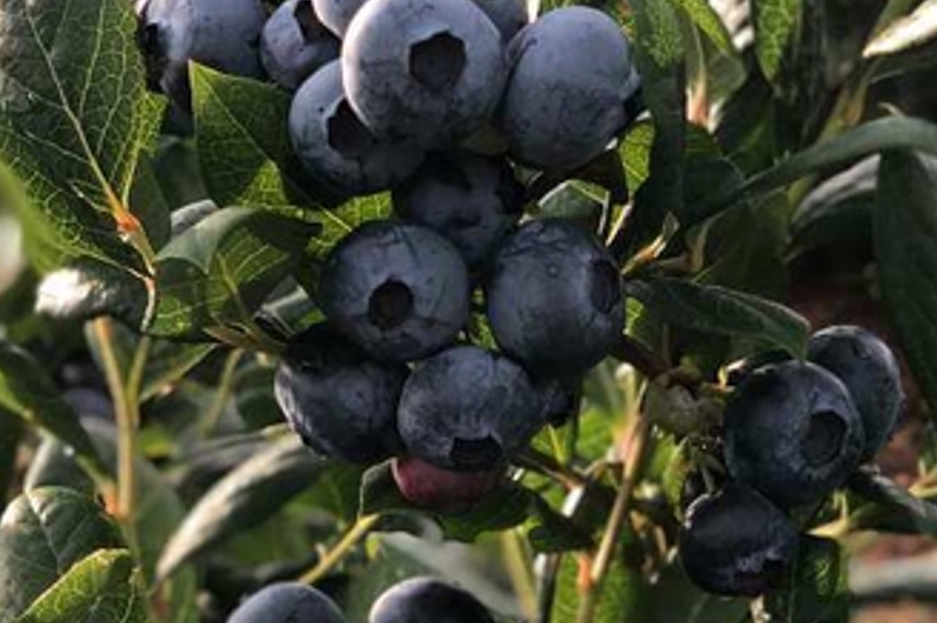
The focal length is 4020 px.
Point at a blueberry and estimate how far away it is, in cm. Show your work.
Position in the image: (424, 64)
Edge pixels: (344, 38), (501, 90)
Size in the image = sqrt((501 - 344)**2 + (90 - 38)**2) = 165 px
True size ~ 1.6 cm
Distance = focal length * true size / size in the image = 4020 * 1.6 / 165 = 39.0 cm
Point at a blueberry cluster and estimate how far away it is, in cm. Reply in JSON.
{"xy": [427, 144], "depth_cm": 38.9}
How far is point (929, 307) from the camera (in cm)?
43.7
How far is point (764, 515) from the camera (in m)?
0.410
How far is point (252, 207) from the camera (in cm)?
39.6
